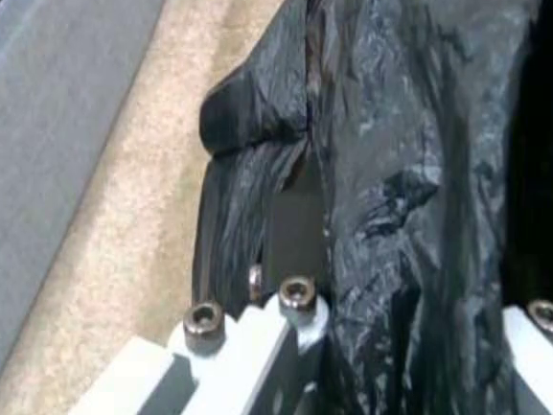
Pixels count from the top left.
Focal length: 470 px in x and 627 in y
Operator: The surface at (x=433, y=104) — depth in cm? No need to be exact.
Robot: About 9 centimeters.
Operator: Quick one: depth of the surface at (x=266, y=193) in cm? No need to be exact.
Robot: It's about 14 centimeters away.
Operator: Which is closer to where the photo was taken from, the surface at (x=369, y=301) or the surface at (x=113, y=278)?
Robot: The surface at (x=369, y=301) is the nearer one.
